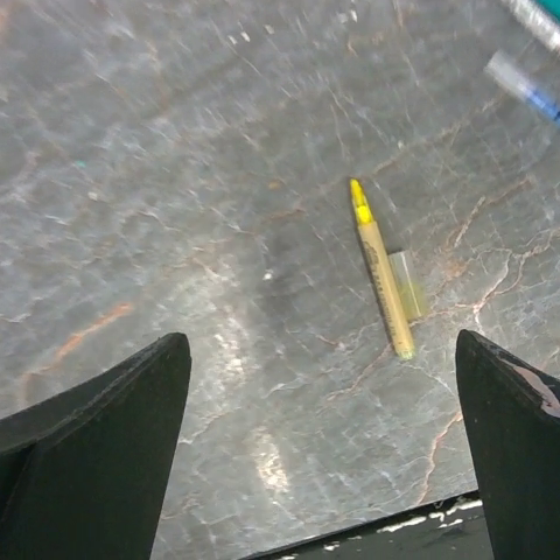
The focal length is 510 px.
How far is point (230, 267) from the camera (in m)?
0.28
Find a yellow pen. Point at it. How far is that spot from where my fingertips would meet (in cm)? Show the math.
Where the fingertips would meet: pixel (321, 344), depth ≈ 14.9 cm
Yellow pen: pixel (386, 291), depth ≈ 28.1 cm
Forward = object depth − fingertip depth = 28.1 − 14.9 = 13.2 cm
Right of the fingertips ≈ 3.5 cm
Down from the fingertips ≈ -1.3 cm
Distance = √(forward² + right² + down²) = √(13.2² + 3.5² + (-1.3)²) = 13.7 cm
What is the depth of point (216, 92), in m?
0.28
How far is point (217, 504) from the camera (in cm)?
29.7
